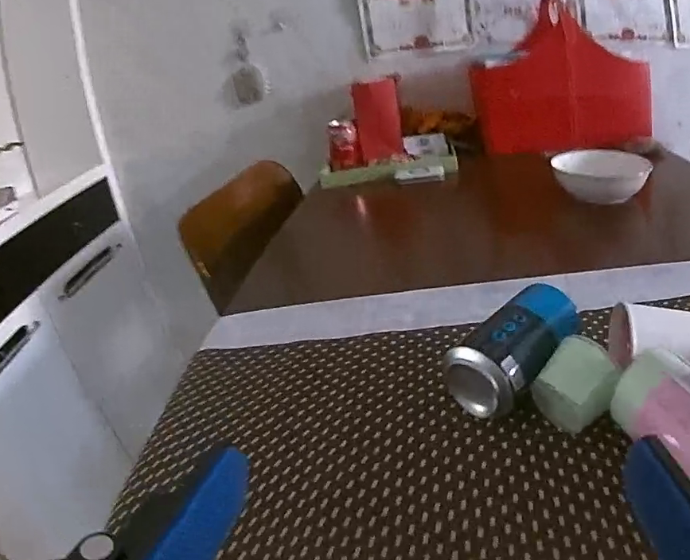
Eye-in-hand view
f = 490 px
What's the z-distance of the spot at [461, 83] from the camera?
1: 117.1cm 2: 76.2cm 3: 180.1cm

1

Which is nearer to the camera, would you say: the spot at [405, 372] or the spot at [645, 448]?
1: the spot at [405, 372] 2: the spot at [645, 448]

2

Kindly provide the distance between the spot at [645, 448] and the spot at [103, 188].
1: 312.5cm 2: 155.1cm

2

Kindly provide the distance between the spot at [465, 381] and the spot at [405, 372].
1: 17.4cm 2: 68.2cm 3: 8.8cm 4: 34.4cm

3

Depth order question: does the spot at [371, 331] come after the spot at [43, 436] going away from the camera?
1: Yes 2: No

2

I want to know how far the spot at [103, 188] is from the camera.
1: 275.3cm 2: 136.6cm 3: 193.9cm 4: 96.2cm

2

